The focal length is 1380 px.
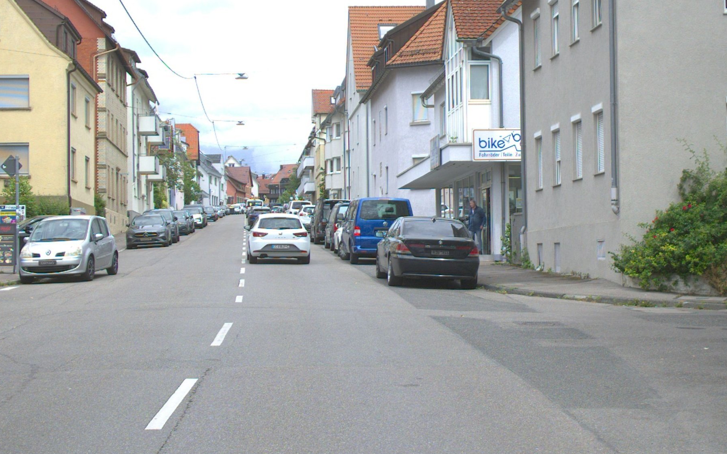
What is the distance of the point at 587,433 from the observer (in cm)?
977

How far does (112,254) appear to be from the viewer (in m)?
33.5

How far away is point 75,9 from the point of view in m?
75.5

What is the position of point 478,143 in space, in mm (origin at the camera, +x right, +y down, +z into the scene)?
(3388, -2450, 40611)

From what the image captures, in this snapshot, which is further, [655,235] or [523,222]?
[523,222]

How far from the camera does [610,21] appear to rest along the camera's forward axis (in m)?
28.3

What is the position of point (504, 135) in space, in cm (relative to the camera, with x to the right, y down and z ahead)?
(413, -268, 4051)

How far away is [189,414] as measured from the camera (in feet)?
34.3

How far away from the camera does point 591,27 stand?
1162 inches

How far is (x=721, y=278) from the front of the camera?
25.3 metres

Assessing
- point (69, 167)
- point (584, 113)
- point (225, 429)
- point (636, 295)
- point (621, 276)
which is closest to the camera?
point (225, 429)

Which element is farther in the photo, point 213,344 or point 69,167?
point 69,167

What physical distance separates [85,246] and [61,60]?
28877mm

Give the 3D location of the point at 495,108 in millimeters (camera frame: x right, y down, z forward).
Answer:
(3975, -3525, 41483)

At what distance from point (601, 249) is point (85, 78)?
3767cm

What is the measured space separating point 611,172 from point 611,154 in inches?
14.6

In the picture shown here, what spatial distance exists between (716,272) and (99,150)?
45.6 meters

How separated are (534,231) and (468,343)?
1896 cm

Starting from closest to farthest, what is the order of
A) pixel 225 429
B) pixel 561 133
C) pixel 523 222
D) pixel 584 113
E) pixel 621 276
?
pixel 225 429, pixel 621 276, pixel 584 113, pixel 561 133, pixel 523 222

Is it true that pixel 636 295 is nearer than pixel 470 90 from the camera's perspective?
Yes

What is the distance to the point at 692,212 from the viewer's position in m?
25.7

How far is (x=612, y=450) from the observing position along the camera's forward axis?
908 centimetres

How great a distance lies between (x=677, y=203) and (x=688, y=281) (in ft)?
5.28
